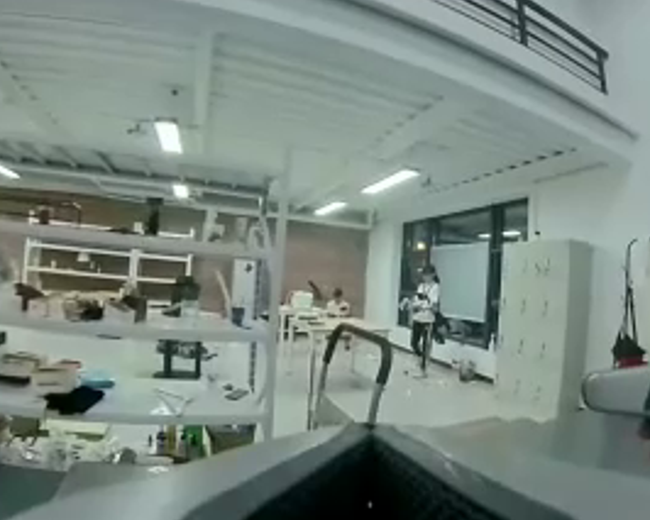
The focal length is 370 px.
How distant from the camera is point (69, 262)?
18.188ft

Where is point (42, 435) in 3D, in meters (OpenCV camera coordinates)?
(-1.738, 1.083, 1.893)

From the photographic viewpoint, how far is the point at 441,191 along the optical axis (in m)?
5.412

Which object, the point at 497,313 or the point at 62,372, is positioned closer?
the point at 62,372

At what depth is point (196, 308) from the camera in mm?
1935

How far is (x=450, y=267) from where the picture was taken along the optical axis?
561.2 centimetres

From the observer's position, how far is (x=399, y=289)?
5.537 metres

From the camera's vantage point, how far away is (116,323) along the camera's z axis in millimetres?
1641

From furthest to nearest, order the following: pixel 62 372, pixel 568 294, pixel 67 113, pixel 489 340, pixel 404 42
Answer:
pixel 489 340
pixel 67 113
pixel 568 294
pixel 404 42
pixel 62 372

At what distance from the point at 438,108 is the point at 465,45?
0.771 metres

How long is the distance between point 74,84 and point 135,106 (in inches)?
24.78

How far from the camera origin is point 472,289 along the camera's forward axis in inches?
206.16

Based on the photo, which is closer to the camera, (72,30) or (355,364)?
(72,30)

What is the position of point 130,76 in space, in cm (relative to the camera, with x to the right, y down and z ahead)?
(-170.7, -155.6, 282.5)

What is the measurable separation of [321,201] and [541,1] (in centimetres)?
379.6

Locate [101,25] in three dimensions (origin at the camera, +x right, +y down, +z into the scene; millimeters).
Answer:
(-1591, -1599, 2115)

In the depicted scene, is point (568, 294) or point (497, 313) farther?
point (497, 313)

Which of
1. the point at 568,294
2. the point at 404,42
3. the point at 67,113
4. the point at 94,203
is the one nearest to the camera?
the point at 404,42

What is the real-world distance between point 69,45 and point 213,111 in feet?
4.733

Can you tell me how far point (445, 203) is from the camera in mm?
5346

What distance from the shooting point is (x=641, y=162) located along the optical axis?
108.20 inches

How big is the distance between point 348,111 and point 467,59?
1.339 m

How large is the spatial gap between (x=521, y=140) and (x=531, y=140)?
109mm
